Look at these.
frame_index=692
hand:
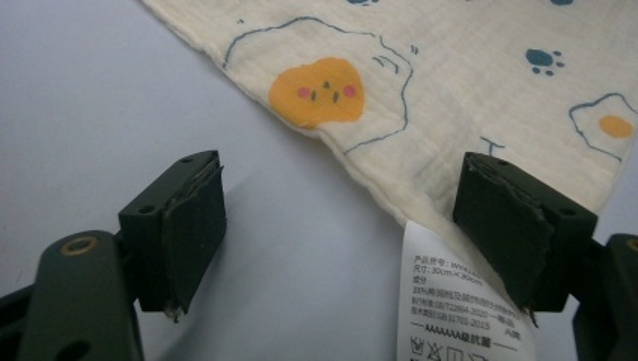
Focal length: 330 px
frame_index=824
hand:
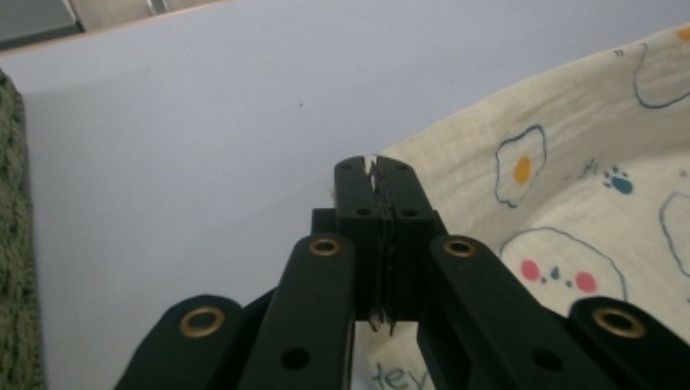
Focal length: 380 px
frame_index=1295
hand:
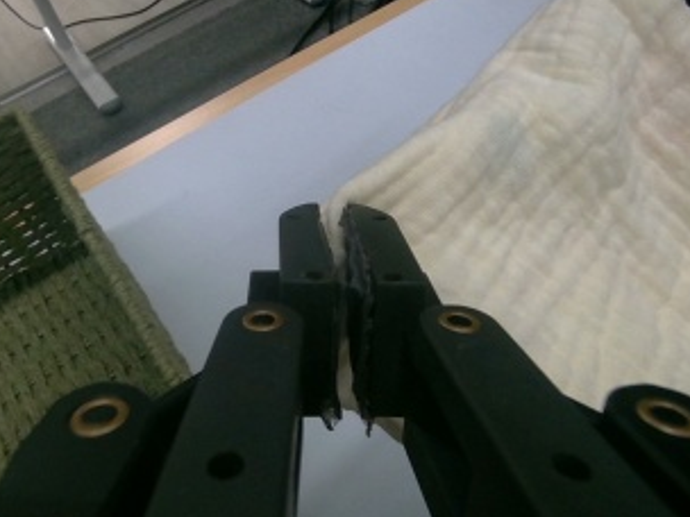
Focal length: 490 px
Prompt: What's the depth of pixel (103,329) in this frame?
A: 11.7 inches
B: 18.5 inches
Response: A

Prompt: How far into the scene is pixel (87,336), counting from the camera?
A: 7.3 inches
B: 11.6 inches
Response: B

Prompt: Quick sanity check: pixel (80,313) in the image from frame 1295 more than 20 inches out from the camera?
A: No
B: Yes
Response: A

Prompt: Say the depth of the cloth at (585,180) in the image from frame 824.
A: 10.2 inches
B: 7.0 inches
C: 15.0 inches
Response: B

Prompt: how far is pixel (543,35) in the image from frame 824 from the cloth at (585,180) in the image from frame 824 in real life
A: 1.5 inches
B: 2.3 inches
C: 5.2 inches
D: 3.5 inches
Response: C

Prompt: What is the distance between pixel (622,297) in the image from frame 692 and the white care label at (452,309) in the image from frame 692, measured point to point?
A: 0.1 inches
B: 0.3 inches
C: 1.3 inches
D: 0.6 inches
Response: C

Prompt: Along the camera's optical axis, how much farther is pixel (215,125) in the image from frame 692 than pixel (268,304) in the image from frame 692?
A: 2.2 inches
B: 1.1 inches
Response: B

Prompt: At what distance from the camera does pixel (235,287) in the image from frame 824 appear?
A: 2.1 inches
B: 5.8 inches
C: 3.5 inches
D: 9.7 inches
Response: B

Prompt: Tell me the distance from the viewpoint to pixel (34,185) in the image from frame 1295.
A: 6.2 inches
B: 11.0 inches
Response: B

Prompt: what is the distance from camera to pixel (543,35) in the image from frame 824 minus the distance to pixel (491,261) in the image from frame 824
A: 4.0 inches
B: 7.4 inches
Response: B

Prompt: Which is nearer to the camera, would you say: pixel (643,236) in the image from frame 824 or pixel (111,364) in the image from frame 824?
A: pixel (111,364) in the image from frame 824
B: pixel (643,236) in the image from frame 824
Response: A

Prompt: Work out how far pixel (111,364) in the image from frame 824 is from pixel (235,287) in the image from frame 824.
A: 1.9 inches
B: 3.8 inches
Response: A

